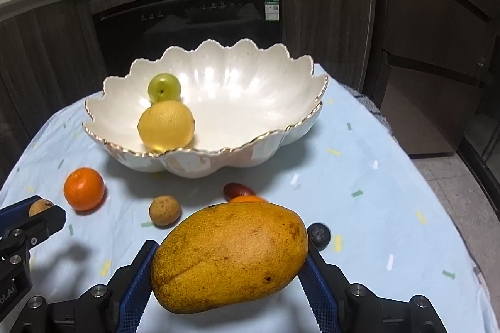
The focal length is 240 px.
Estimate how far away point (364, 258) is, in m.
0.158
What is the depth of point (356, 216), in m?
0.184
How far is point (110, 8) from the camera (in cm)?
53.2
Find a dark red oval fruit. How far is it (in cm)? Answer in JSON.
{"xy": [233, 190], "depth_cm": 20.7}
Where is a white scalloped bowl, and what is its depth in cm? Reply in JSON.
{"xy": [253, 101], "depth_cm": 32.4}
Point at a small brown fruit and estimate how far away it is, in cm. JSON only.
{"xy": [165, 210], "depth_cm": 18.9}
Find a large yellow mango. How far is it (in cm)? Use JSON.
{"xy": [231, 252], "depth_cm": 9.0}
